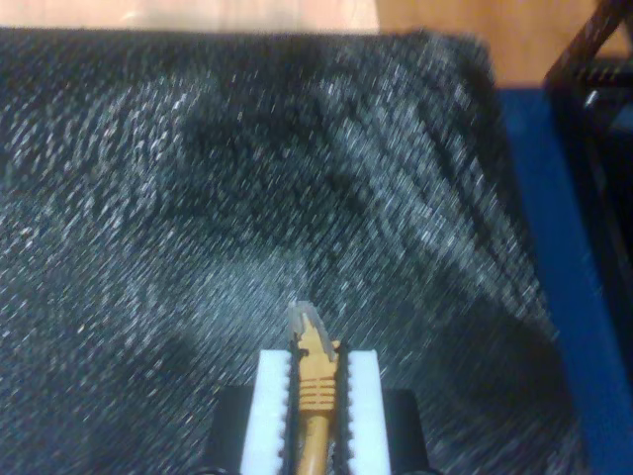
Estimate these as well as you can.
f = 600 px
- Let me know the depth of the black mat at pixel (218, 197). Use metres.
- About 0.484 metres
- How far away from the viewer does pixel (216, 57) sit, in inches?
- About 20.6 inches
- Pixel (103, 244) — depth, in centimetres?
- About 45.9 centimetres
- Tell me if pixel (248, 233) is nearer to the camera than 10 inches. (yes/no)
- No
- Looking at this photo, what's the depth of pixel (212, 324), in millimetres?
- About 452 millimetres
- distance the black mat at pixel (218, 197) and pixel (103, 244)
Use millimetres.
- About 94 millimetres
